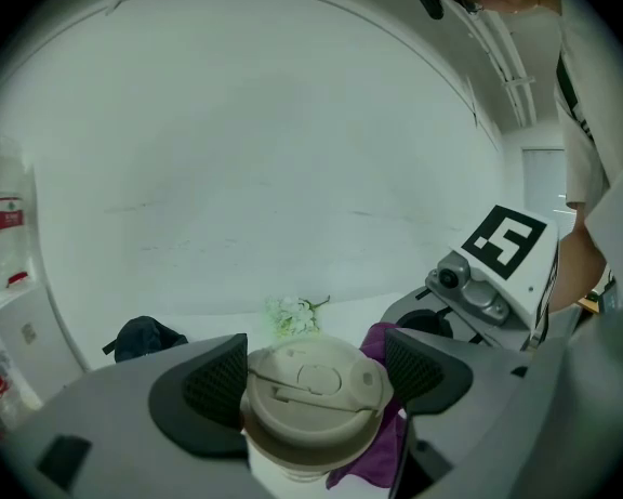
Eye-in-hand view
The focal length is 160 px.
I'd like the distance from the camera to pixel (425,234). Give it in millimeters.
Answer: 681 mm
need distance pixel (434,318) to pixel (425,234)
Give it in millimeters.
Answer: 717 mm
How much more distant from the viewpoint is pixel (426,167) than pixel (355,183) in millimeters?
Answer: 102 mm
What's the camera's distance to pixel (216,250) in millimeters?
Answer: 426 mm
In this image, is pixel (434,318) over 70 mm away from the camera? Return a boolean.
Answer: true
How far does pixel (184,221) lie from the point of view of this shot in millimeters?
Answer: 381 mm
